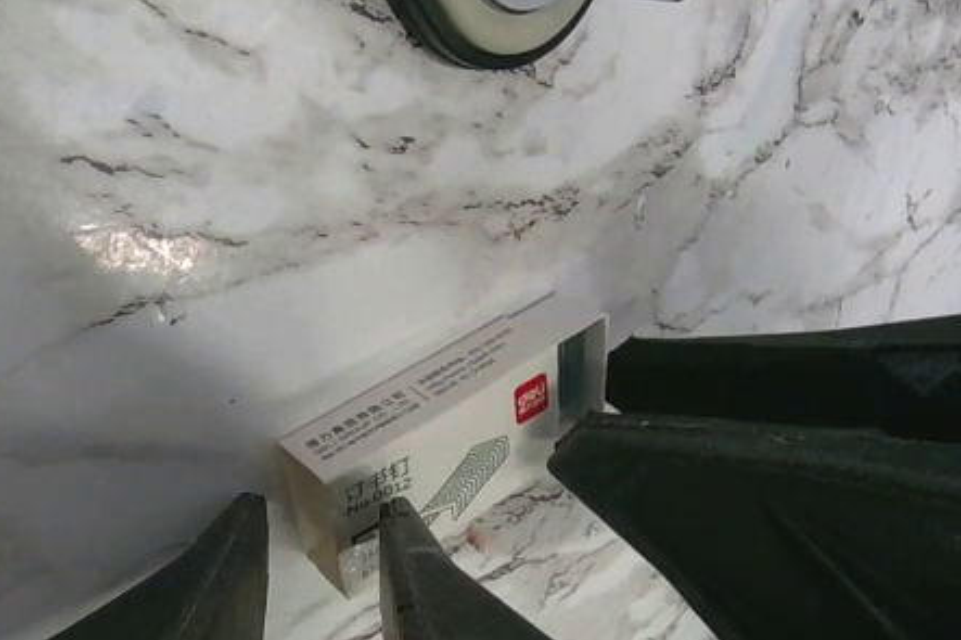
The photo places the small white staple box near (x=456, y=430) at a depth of 15.2 centimetres.
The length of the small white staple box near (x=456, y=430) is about 7.0 centimetres.
